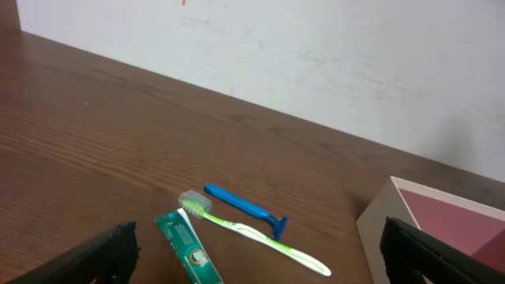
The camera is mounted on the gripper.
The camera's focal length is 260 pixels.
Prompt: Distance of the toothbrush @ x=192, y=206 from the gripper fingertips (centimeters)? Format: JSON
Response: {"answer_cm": 21.5}

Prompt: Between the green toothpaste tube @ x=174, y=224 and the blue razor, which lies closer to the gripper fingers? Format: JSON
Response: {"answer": "green toothpaste tube"}

